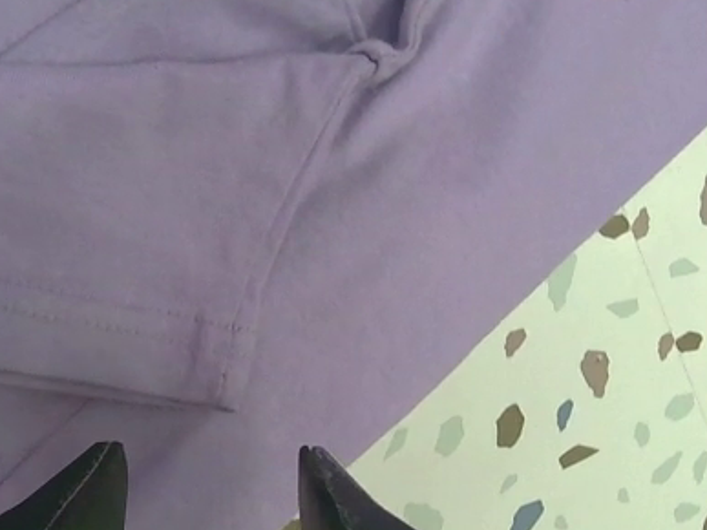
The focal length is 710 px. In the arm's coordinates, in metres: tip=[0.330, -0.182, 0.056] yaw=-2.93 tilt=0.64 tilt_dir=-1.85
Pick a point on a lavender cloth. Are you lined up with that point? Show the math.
Lavender cloth: pixel (28, 180)
Where the gripper would land if lowered straight down: (167, 397)
Gap right in the image: about -0.029 m
Gap up in the image: about 0.054 m
Image right, in the arm's axes = (cos(yaw), sin(yaw)) = (cos(-2.93), sin(-2.93)) = (-0.978, -0.210)
Image up, in the arm's axes = (-sin(yaw), cos(yaw)) = (0.210, -0.978)
Move = gap right * image right + gap up * image up = -0.029 * (-0.978, -0.210) + 0.054 * (0.210, -0.978) = (0.040, -0.047) m
Target = tip + move = (0.330, -0.182) + (0.040, -0.047) = (0.370, -0.229) m
Length of the move = sqrt(0.040^2 + (-0.047)^2) = 0.062 m
Lined up (within 0.02 m)? 0.062 >= 0.02, so no
